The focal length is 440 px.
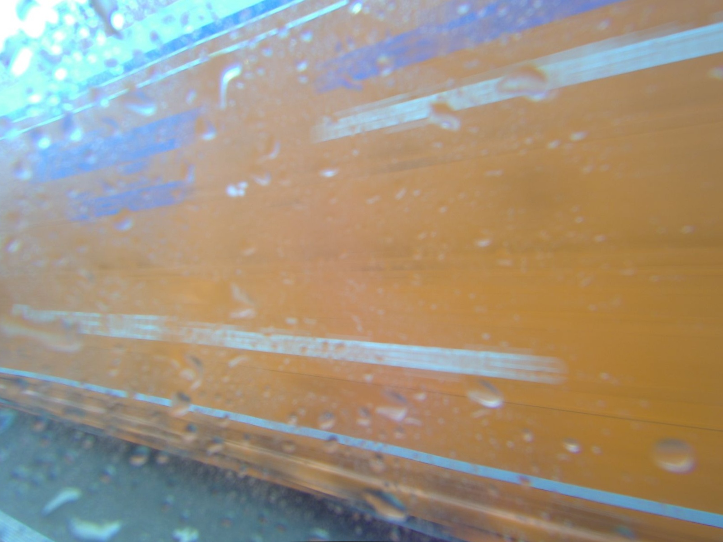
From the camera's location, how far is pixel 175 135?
134 inches

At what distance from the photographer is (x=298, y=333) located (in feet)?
8.97

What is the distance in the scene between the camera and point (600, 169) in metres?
1.96

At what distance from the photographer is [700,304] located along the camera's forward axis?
177cm

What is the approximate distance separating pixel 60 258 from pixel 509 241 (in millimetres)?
4174

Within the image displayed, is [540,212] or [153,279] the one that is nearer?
[540,212]

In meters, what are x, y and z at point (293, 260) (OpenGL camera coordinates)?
(-0.44, 0.06, -2.82)

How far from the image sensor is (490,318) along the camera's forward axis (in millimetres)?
2177

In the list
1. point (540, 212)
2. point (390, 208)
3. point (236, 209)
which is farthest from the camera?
point (236, 209)

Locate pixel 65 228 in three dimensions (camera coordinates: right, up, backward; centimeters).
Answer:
(-287, 40, -418)

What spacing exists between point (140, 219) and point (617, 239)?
11.1ft

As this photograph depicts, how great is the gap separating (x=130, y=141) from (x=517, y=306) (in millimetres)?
3347

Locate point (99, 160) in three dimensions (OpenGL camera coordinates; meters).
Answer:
(-2.33, 0.95, -3.88)

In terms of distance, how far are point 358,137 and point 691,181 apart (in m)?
1.57

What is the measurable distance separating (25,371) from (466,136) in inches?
190

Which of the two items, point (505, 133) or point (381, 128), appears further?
point (381, 128)

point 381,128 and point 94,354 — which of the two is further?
point 94,354

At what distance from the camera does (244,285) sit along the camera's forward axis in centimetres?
300

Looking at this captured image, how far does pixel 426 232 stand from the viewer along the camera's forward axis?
236cm

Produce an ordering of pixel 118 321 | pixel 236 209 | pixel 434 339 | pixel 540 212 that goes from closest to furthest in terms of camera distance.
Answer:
pixel 540 212 < pixel 434 339 < pixel 236 209 < pixel 118 321

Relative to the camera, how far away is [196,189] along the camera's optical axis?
3283 mm

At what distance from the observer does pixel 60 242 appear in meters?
4.23

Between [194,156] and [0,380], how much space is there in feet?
11.3
